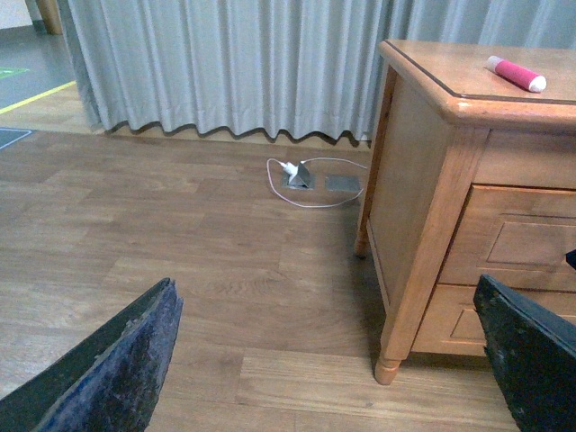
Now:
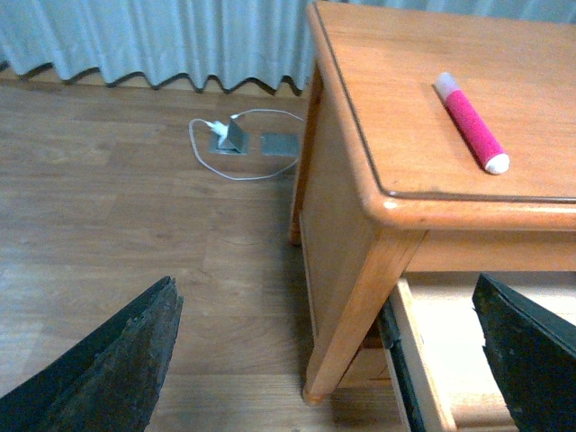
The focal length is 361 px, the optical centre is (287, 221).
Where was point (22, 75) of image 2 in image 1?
[136, 130]
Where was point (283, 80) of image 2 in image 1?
[342, 134]
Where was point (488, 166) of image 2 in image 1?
[530, 86]
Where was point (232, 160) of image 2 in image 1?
[301, 193]
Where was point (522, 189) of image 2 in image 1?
[560, 97]
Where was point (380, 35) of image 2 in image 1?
[439, 52]
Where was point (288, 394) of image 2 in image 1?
[361, 373]
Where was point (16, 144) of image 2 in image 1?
[126, 177]
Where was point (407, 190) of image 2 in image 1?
[472, 93]
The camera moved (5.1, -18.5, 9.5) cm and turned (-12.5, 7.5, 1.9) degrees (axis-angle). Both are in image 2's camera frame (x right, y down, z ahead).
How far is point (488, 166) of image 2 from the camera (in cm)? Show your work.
Same point in image 1: (530, 86)
Lens distortion: small
Corrected for the turn = (530, 86) rotated by (12.5, -7.5, -1.9) degrees = (483, -6)
Disparity in y = -6 - 166 = -172 px
Pixels from centre = -6 - 221 = -227 px
Depth = (focal length × move down - pixels from centre × move ahead) / disparity = (361 × (-18.5) - (-227) × 9.5) / (-172) = (-6678.5 - (-2156.5)) / (-172) = -4522 / (-172) = 26.3 cm
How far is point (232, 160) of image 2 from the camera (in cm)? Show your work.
Same point in image 1: (301, 193)
Lens distortion: small
Corrected for the turn = (301, 193) rotated by (12.5, -7.5, -1.9) degrees = (251, 111)
Disparity in y = 111 - 160 = -49 px
Pixels from centre = 111 - 221 = -110 px
Depth = (focal length × move down - pixels from centre × move ahead) / disparity = (361 × (-18.5) - (-110) × 9.5) / (-49) = (-6678.5 - (-1045)) / (-49) = -5633.5 / (-49) = 115.0 cm
